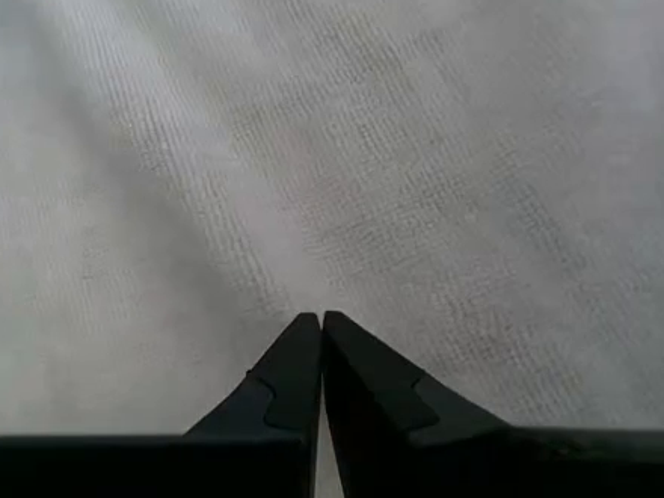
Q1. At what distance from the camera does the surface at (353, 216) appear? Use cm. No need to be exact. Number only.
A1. 13

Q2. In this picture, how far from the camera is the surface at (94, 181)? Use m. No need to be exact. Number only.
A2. 0.15

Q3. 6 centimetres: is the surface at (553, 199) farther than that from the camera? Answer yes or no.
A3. Yes

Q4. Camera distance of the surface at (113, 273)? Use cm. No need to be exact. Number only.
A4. 14

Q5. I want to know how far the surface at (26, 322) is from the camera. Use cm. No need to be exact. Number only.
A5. 14

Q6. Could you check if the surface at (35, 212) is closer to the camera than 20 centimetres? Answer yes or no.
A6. Yes

